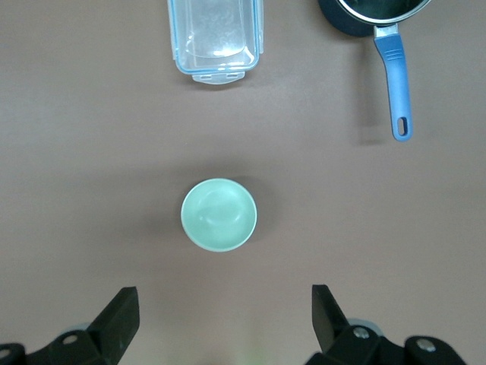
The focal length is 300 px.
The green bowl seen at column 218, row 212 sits 15.9 in from the gripper's fingertips.
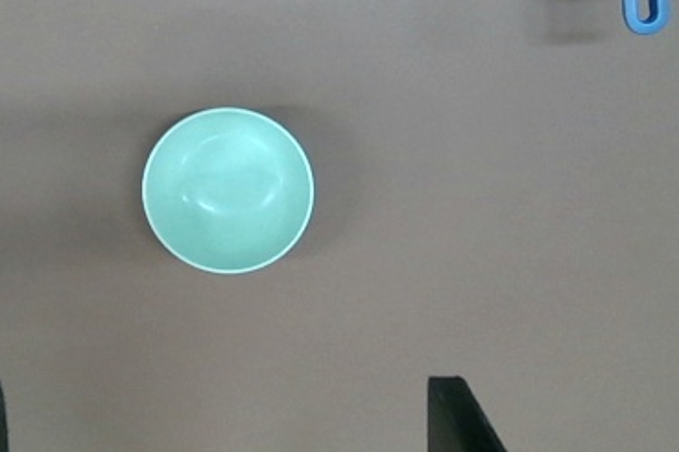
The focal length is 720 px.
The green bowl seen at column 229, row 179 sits 17.4 in from the gripper's fingertips.
